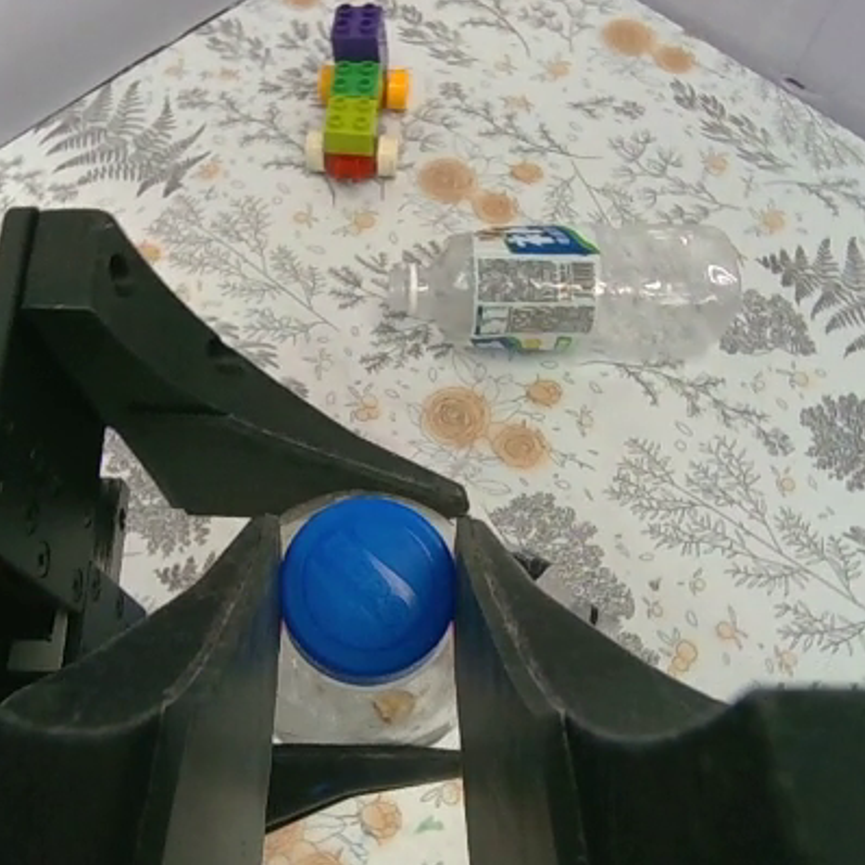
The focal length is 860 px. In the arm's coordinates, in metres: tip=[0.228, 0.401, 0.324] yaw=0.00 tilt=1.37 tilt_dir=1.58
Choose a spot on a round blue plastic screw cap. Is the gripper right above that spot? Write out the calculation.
Round blue plastic screw cap: at (370, 596)
Spot straight below the gripper: (371, 540)
Gap right in the picture: about 0.000 m
Gap up in the picture: about -0.013 m
Picture right, in the arm's axes = (cos(yaw), sin(yaw)) = (cos(0.00), sin(0.00)) = (1.000, 0.000)
Picture up, in the arm's axes = (-sin(yaw), cos(yaw)) = (0.000, 1.000)
Move = gap right * picture right + gap up * picture up = 0.000 * (1.000, 0.000) + (-0.013) * (0.000, 1.000) = (0.000, -0.013) m
Target = tip + move = (0.228, 0.401) + (0.000, -0.013) = (0.228, 0.388) m
Length of the move = sqrt(0.000^2 + (-0.013)^2) = 0.013 m
Lined up (within 0.02 m)? 0.013 < 0.02, so yes
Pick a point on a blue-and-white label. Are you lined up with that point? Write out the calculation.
Blue-and-white label: at (585, 296)
Spot straight below the gripper: (371, 540)
Gap right in the picture: about 0.104 m
Gap up in the picture: about 0.234 m
Picture right, in the arm's axes = (cos(yaw), sin(yaw)) = (cos(0.00), sin(0.00)) = (1.000, 0.000)
Picture up, in the arm's axes = (-sin(yaw), cos(yaw)) = (0.000, 1.000)
Move = gap right * picture right + gap up * picture up = 0.104 * (1.000, 0.000) + 0.234 * (0.000, 1.000) = (0.104, 0.234) m
Target = tip + move = (0.228, 0.401) + (0.104, 0.234) = (0.332, 0.635) m
Length of the move = sqrt(0.104^2 + 0.234^2) = 0.256 m
Lined up (within 0.02 m)? 0.256 >= 0.02, so no
